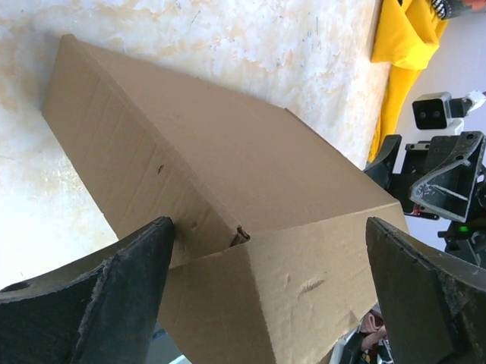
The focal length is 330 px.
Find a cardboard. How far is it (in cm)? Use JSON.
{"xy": [187, 152], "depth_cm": 15.7}
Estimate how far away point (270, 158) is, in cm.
21.5
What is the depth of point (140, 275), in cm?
10.9
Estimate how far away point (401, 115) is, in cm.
85.5
